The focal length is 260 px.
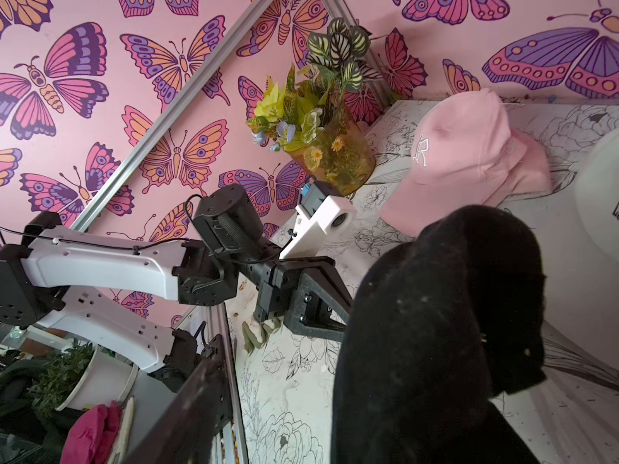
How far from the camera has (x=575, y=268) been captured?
0.314 metres

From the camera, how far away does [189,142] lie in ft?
2.088

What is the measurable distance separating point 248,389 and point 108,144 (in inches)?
23.75

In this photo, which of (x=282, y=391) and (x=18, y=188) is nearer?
(x=282, y=391)

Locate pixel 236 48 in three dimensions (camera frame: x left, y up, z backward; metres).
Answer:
(0.175, 0.408, -0.601)

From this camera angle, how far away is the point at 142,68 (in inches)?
21.36

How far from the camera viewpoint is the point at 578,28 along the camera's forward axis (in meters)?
0.378

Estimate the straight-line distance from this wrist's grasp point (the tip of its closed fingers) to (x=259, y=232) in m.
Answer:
0.228

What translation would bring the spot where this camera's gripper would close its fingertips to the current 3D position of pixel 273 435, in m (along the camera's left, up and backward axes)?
(0.050, -0.252, -0.318)

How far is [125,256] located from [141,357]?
0.216m

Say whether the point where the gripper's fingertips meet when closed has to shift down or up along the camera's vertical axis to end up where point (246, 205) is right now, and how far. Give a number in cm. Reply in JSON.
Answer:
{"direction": "up", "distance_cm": 7.7}

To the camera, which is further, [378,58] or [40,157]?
[378,58]

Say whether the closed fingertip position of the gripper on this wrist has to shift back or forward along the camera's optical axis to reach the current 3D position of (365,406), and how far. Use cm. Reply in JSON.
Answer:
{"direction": "back", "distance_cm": 2.4}

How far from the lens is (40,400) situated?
2.064ft

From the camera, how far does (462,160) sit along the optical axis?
1.218ft

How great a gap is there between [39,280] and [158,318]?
56.8cm

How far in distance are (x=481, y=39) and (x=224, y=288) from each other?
57.2 centimetres

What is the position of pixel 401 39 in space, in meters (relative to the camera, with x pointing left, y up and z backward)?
(-0.202, 0.402, -0.601)

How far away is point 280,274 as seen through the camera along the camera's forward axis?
251 mm

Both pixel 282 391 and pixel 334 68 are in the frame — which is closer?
pixel 282 391

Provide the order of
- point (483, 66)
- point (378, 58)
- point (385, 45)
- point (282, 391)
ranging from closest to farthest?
point (282, 391)
point (483, 66)
point (385, 45)
point (378, 58)

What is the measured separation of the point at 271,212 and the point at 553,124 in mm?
617

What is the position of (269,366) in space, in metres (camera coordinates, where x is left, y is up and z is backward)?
(0.079, -0.238, -0.494)

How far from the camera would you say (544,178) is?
1.198ft

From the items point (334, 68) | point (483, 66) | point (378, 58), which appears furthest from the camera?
point (378, 58)

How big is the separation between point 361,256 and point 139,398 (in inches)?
29.16

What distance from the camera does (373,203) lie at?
0.566 metres
